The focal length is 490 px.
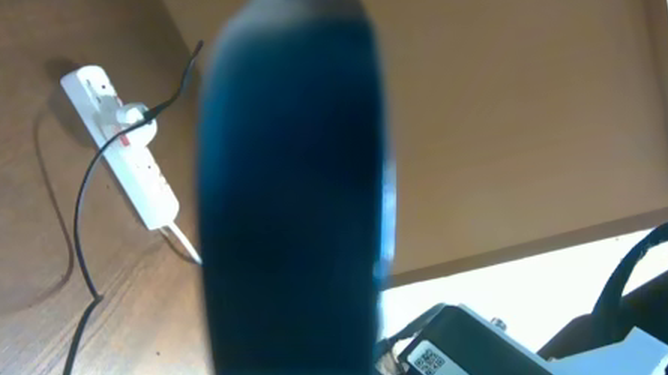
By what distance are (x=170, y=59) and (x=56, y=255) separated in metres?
0.481

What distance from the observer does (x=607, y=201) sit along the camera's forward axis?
0.936 metres

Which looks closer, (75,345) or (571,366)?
(571,366)

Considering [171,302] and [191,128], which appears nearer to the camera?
[171,302]

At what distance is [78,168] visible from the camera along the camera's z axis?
20.54 inches

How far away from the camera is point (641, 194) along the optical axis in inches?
36.43

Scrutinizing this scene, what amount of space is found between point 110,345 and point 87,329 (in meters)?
0.032

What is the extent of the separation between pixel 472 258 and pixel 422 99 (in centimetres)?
34.1

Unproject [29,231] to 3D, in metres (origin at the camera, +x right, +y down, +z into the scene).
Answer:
(-0.274, 0.040, 0.430)

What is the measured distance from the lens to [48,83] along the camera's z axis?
52.5 cm

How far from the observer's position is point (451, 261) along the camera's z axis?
3.309 ft

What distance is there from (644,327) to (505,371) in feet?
0.293

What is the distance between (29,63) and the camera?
506 mm

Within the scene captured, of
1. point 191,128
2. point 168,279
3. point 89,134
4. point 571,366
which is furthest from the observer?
point 191,128

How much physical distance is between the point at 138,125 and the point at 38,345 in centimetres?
26.3

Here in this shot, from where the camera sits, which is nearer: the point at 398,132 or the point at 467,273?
the point at 398,132

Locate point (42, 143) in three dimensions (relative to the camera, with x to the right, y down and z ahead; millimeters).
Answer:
(-294, -45, 485)

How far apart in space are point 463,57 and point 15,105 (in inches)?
27.45

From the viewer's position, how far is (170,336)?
0.572 metres

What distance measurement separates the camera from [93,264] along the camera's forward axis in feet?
1.615

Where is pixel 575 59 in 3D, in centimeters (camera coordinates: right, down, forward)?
(42.3, -22.5, 86.5)

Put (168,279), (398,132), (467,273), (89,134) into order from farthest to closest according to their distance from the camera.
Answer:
1. (467,273)
2. (398,132)
3. (168,279)
4. (89,134)

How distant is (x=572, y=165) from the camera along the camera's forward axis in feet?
3.026
